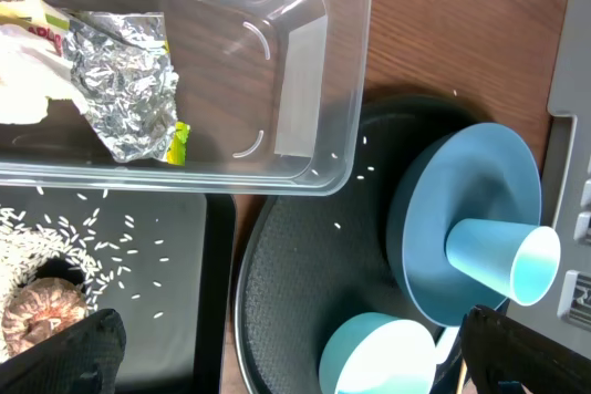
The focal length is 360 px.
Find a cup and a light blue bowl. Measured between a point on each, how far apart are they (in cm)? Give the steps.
Cup: pixel (504, 252), depth ≈ 32.5 cm
Light blue bowl: pixel (472, 177), depth ≈ 39.5 cm
Offset across the image ≈ 7.3 cm
Depth offset = 39.5 - 32.5 = 7.0 cm
Total distance = √(offset across the image² + depth offset²) = √(7.3² + 7.0²) = 10.1 cm
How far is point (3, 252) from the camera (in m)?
0.214
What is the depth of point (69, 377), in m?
0.073
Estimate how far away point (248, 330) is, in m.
0.300
